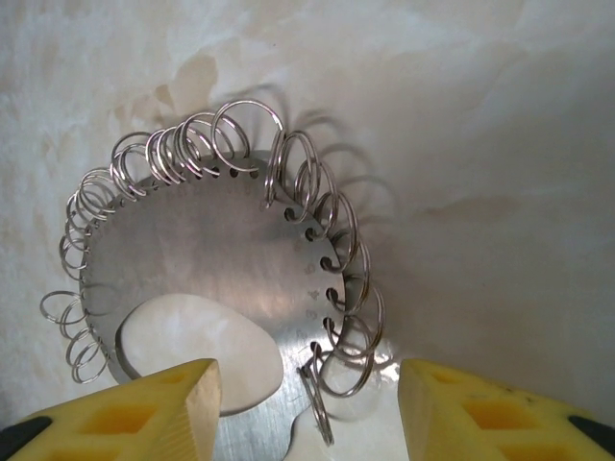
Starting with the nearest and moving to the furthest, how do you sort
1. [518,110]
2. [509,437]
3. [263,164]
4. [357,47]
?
[509,437] < [518,110] < [357,47] < [263,164]

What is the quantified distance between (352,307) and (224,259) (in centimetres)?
5.3

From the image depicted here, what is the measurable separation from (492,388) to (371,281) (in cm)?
4.0

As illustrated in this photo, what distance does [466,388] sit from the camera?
73mm

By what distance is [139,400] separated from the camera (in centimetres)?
7.1

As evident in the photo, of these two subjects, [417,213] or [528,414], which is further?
[417,213]

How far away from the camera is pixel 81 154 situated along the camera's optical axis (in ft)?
0.674

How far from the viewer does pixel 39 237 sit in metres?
0.254

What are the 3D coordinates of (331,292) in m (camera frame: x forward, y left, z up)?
(0.112, -0.007, -0.017)

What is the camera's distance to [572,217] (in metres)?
0.075

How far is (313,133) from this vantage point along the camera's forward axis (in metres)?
0.111

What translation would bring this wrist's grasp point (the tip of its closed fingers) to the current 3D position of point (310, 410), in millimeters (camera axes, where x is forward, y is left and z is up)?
(27, 0, -21)

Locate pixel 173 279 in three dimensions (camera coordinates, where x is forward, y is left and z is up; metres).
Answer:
(0.159, 0.057, -0.019)

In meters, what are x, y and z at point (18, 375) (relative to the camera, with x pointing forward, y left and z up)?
(0.310, 0.240, -0.117)

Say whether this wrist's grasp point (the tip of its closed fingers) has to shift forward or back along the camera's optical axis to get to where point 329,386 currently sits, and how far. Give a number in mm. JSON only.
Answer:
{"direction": "forward", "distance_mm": 22}

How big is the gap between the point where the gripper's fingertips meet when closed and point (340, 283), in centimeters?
2.8

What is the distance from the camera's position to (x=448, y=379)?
0.078 metres

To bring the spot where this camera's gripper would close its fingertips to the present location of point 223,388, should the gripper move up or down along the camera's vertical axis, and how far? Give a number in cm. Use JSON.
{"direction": "down", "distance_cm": 2.5}

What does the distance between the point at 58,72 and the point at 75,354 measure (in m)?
0.170

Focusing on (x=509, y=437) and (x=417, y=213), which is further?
(x=417, y=213)

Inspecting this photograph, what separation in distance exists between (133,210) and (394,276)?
0.126 m

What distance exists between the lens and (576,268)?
75 mm

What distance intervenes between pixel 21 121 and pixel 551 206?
31.5 cm

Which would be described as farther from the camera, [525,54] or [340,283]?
[340,283]

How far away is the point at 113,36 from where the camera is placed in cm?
17.5

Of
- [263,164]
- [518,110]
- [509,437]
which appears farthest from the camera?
[263,164]

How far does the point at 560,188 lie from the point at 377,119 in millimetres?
45
